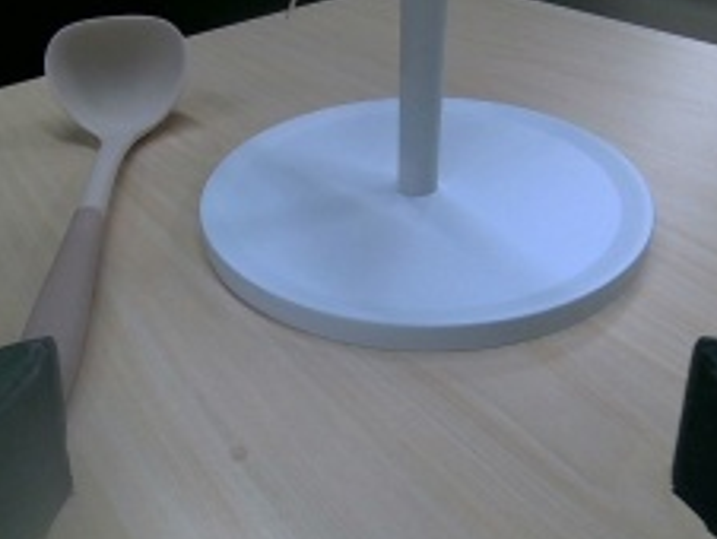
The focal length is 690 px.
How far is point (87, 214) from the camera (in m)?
0.321
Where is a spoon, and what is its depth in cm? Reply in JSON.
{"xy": [112, 55], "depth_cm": 41.5}
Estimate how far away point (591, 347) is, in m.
0.254
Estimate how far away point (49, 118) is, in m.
0.451
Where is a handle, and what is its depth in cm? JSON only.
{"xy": [61, 305], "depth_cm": 27.1}
